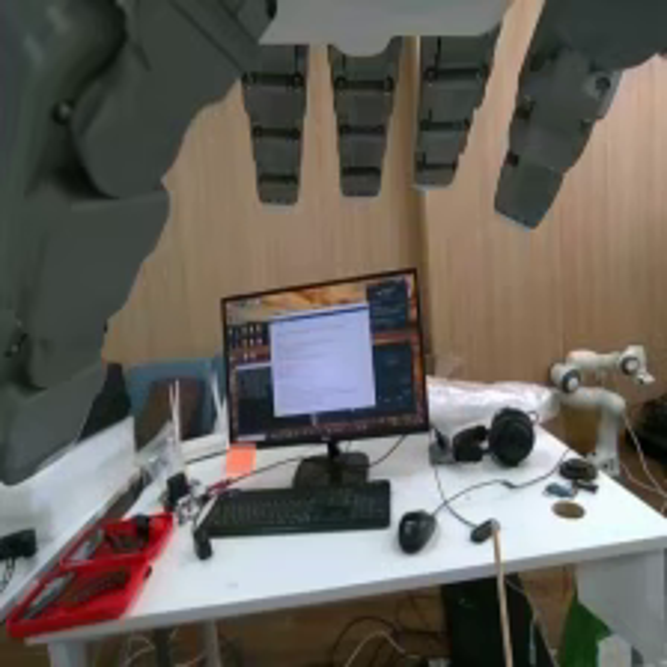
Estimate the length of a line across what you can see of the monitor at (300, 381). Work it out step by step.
Actual span: about 52.2 cm
Edges: (226, 387), (425, 372)
Span in the image = sqrt((425 - 226)^2 + (387 - 372)^2) = 200 px
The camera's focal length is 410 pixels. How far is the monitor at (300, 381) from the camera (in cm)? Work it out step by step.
Depth = focal length * actual span / span in the image = 410 * 52.2 / 200 = 107.0 cm
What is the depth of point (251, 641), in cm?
166.4
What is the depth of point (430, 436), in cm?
122.3
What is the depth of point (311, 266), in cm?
260.2
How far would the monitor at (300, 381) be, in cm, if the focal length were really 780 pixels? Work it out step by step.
Depth = focal length * actual span / span in the image = 780 * 52.2 / 200 = 203.6 cm
